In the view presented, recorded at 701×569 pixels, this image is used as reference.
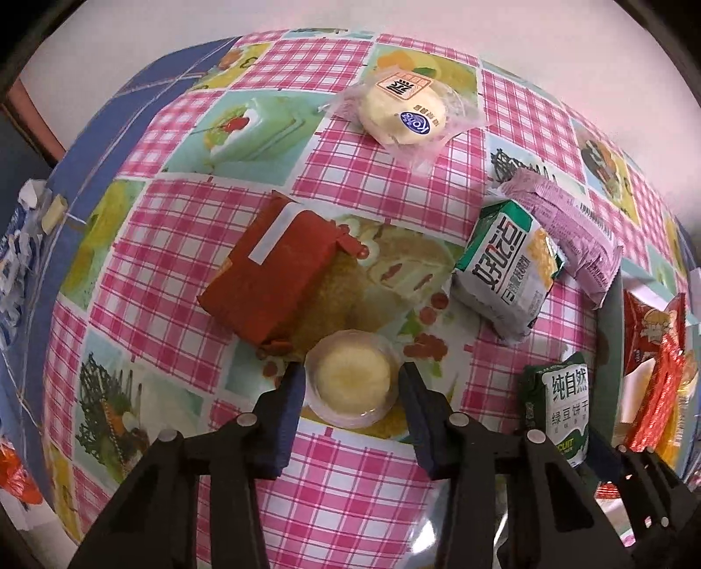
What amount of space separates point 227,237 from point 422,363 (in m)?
0.130

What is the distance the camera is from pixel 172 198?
0.496ft

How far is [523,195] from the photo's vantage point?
12.7 cm

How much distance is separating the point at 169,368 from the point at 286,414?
0.291 feet

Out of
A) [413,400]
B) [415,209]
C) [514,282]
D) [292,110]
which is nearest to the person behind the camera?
[413,400]

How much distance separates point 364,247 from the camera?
14.5cm

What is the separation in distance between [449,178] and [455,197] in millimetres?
16

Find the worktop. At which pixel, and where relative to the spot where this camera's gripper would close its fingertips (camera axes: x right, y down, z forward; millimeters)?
(183, 244), offset (-103, -70, 12)

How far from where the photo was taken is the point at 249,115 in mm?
173

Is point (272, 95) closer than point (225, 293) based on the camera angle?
No

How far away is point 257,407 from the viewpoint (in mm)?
85

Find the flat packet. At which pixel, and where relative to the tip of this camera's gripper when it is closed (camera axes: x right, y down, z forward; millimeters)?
(280, 271), offset (-29, -48, -17)

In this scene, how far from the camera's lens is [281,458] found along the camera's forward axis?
69 millimetres

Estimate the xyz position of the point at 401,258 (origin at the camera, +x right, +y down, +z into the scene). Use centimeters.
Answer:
(2.9, -2.3, 14.4)

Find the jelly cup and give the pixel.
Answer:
(353, 378)

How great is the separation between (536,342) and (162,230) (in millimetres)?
249

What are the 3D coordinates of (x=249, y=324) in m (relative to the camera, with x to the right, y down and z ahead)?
(-0.042, 0.010, 0.108)

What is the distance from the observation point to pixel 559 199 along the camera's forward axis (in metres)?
0.118

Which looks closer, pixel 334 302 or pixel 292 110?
pixel 334 302

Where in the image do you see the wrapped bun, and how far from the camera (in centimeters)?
(405, 114), 12.2 centimeters

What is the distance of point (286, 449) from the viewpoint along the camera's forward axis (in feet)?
0.247
